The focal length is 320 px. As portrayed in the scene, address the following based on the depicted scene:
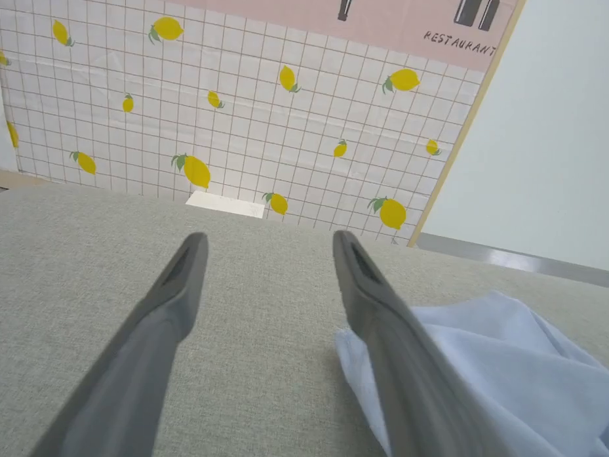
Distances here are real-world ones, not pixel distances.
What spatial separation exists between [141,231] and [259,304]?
0.535 ft

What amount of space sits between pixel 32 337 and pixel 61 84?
34.36 inches

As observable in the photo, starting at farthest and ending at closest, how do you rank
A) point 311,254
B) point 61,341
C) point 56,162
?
point 56,162, point 311,254, point 61,341

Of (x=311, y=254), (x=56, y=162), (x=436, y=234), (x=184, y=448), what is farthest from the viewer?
(x=436, y=234)

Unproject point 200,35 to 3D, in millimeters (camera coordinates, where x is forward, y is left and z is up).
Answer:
(732, 250, 472)

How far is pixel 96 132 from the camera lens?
0.83 meters

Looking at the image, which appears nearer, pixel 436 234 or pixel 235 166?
pixel 235 166

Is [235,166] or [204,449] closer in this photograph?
[204,449]

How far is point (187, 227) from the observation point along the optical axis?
365 mm

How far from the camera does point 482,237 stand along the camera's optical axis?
1.28 meters

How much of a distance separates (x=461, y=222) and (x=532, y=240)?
0.29 metres

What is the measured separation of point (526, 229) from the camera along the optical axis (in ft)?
4.15

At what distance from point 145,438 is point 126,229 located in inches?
12.53

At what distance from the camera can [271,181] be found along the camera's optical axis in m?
0.93

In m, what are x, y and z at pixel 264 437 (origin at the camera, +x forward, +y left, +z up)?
(0.189, 0.024, -0.125)

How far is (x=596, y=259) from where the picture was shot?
134.5cm

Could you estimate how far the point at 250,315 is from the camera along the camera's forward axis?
0.876 ft

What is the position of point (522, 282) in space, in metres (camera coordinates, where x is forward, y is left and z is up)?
(0.471, -0.293, -0.072)

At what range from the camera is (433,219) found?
122.5 centimetres

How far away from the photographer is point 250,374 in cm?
22.1

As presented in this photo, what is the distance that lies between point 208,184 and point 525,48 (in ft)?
3.22

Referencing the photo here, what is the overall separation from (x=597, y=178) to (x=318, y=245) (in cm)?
124.3

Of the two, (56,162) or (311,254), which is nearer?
(311,254)
